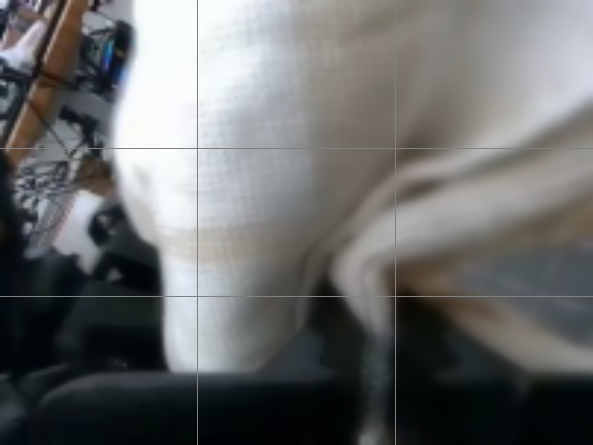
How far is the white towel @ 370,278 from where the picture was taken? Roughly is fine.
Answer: 8 cm
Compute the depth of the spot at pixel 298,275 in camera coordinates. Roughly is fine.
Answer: 9 cm
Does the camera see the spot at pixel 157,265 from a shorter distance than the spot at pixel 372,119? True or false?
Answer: False
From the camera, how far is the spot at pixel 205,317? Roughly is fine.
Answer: 9 cm
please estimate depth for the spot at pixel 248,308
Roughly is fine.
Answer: 9 cm
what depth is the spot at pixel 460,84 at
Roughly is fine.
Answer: 8 cm
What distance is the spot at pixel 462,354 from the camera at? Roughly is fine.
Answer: 6 cm
